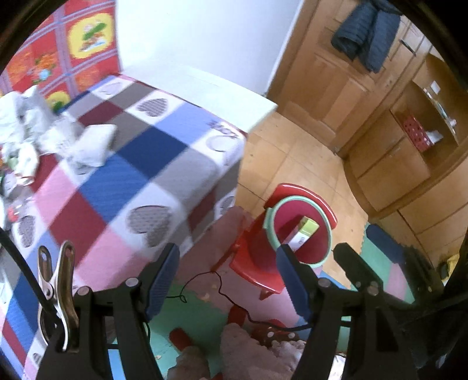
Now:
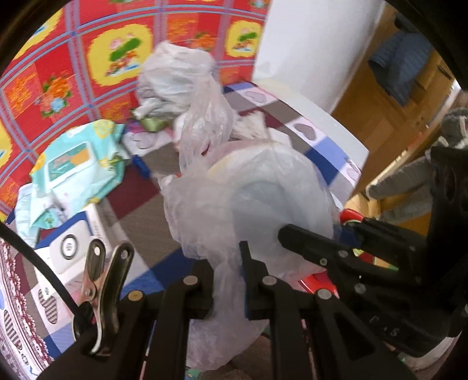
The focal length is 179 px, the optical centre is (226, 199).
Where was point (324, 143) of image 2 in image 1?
[177, 113]
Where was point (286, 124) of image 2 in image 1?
[127, 109]
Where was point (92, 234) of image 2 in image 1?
out of view
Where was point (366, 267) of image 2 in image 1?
on the gripper
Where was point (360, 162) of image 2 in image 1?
[250, 121]
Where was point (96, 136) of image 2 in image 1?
out of view
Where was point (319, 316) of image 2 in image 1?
on the gripper
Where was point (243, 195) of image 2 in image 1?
out of view
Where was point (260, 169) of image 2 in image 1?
out of view
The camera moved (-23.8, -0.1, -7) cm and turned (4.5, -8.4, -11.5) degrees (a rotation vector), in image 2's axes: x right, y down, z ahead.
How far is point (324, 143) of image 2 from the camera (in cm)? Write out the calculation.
In image 1: (177, 113)
Lens distortion: too large to triangulate
Estimated depth ≈ 35.0 cm
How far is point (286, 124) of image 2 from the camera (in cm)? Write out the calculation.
In image 1: (127, 109)
Lens distortion: too large to triangulate
Estimated depth ≈ 35.8 cm
